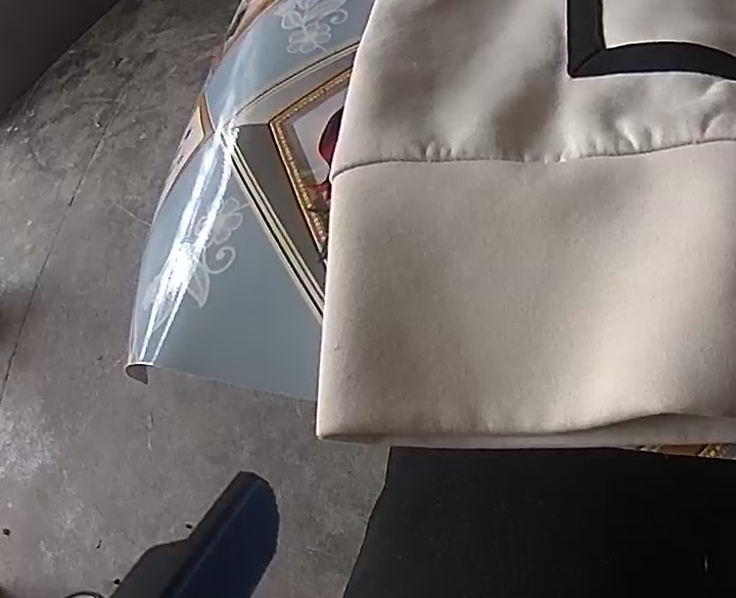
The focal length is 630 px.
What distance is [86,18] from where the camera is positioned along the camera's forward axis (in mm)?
1298

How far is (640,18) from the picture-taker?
235 mm

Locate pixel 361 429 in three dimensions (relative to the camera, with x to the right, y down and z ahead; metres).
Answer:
(-0.003, 0.041, 0.198)

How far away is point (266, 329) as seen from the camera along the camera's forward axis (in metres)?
0.222

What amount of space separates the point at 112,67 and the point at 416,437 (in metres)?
1.273

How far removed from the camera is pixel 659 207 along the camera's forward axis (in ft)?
0.608

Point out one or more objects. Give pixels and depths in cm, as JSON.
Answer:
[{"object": "table", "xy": [259, 153], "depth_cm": 25.8}, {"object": "cream zip-up jacket", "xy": [679, 111], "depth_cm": 20.3}]

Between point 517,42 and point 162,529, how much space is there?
2.368 ft

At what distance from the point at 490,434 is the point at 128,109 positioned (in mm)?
1129

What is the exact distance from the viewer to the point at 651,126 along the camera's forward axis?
202mm

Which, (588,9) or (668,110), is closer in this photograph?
(668,110)

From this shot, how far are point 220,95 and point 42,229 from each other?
905 mm

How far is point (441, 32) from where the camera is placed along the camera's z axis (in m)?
0.254

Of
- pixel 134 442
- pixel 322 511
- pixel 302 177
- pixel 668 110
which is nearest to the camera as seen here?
pixel 668 110

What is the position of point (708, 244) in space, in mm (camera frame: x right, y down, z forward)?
(104, -17, 172)

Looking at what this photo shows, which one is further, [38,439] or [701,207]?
[38,439]

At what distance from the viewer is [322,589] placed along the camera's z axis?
661 mm

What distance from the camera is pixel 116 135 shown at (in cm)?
108.5
